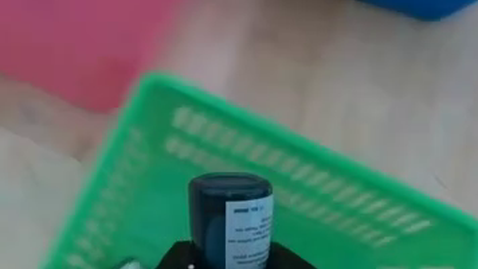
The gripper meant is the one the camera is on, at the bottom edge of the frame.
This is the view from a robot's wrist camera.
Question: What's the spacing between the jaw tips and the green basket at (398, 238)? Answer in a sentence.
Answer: Distance from the claw tips to the green basket at (398, 238) is estimated at 128 millimetres.

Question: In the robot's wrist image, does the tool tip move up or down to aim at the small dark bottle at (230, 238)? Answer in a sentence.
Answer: For the fingers to point right at the small dark bottle at (230, 238), the wrist-cam view says move up.

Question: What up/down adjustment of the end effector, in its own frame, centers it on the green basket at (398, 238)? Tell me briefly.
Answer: Move 38 millimetres down.

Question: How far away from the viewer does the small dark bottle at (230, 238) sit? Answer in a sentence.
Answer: The small dark bottle at (230, 238) lies at roughly 91 millimetres from the camera.

